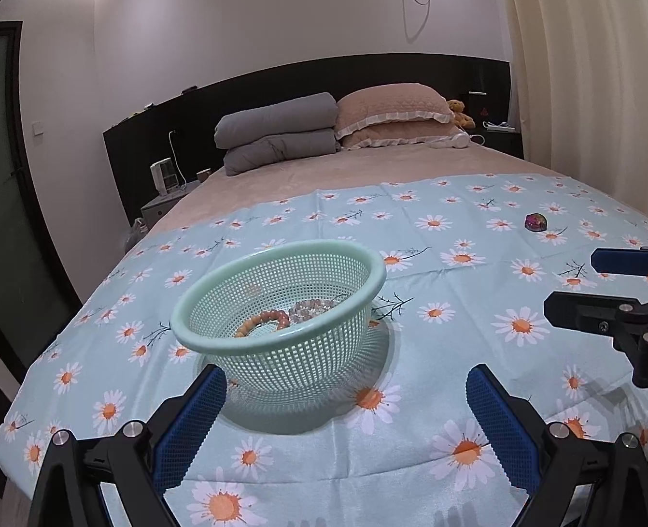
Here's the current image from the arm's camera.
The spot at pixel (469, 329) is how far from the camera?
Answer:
~27.6 centimeters.
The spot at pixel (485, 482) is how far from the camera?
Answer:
~15.0 centimeters.
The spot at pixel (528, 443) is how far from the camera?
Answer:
~5.4 centimeters.
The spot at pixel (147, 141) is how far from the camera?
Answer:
~170.3 centimeters.
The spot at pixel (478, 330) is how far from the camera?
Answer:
~27.2 centimeters.
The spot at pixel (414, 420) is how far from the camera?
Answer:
~20.6 centimeters.
